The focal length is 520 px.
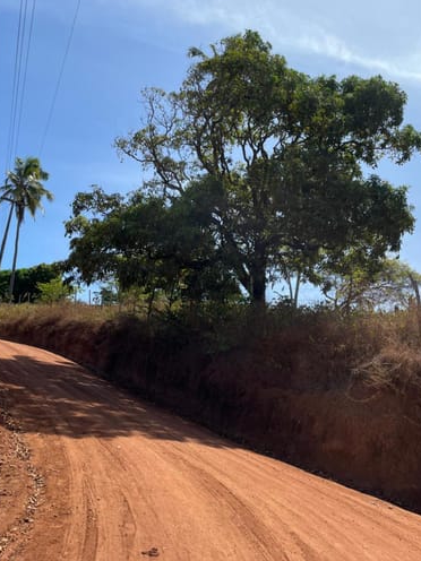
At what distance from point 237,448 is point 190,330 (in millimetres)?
6566

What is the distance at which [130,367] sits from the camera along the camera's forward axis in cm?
1986

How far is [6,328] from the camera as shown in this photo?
35.5 meters

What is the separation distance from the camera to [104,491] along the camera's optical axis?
6.51 meters

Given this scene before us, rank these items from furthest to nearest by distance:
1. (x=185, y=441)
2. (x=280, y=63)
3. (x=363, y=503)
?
1. (x=280, y=63)
2. (x=185, y=441)
3. (x=363, y=503)

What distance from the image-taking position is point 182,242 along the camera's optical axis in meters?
15.2

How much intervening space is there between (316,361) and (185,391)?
5.03m

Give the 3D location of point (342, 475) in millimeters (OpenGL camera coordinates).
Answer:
(2485, -3666, -9967)

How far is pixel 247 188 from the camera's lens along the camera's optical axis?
55.0 ft

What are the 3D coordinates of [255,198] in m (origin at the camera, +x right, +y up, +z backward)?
(1.39, 2.56, -16.06)

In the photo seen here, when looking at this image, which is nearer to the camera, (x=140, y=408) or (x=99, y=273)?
(x=140, y=408)

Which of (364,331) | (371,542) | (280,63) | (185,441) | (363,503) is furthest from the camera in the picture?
(280,63)

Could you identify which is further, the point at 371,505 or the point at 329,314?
the point at 329,314

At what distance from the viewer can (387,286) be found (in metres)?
14.3

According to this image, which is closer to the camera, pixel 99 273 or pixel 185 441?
pixel 185 441

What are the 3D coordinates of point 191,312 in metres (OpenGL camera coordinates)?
(-0.61, -1.05, -17.25)

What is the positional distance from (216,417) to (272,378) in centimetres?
196

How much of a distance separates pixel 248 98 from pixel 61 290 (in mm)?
28980

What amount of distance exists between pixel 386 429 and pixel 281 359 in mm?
3833

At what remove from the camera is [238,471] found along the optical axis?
8367mm

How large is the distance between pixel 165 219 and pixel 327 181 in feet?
15.6

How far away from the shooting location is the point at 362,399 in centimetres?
1048

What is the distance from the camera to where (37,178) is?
41.9 meters
